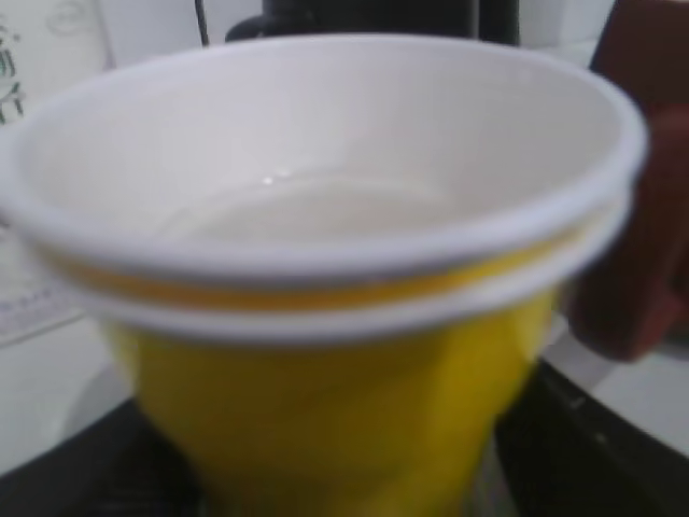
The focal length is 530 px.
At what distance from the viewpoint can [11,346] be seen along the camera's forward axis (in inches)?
5.85

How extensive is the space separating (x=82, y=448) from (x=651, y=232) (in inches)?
3.94

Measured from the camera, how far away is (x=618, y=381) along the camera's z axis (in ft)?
0.42

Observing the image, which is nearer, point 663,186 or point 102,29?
point 663,186

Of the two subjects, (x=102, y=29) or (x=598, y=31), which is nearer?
(x=102, y=29)

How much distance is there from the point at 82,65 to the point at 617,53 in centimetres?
13.2

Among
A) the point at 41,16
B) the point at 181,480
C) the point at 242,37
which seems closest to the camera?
the point at 181,480

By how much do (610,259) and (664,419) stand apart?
0.141ft

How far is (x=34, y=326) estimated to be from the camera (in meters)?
0.15

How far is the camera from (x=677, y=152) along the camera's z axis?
0.10 m

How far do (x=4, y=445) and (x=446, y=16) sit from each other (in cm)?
17.7

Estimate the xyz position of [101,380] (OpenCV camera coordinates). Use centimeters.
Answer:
(-6.2, 3.6, 13.6)

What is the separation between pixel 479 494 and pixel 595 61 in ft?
0.36

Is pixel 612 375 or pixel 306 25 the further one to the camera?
pixel 306 25

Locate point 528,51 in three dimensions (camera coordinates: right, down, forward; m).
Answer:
(0.136, -0.141, 0.396)

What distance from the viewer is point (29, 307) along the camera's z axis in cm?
14.8

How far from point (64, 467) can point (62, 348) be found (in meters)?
0.09

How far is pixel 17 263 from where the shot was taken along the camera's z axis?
0.14 m

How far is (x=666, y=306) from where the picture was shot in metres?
0.12

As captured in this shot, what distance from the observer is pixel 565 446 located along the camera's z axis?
8.3cm

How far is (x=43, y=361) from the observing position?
143 mm

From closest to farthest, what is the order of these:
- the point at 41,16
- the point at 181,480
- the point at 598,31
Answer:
the point at 181,480 < the point at 41,16 < the point at 598,31

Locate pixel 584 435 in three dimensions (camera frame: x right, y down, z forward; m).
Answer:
(0.035, 0.029, 0.079)
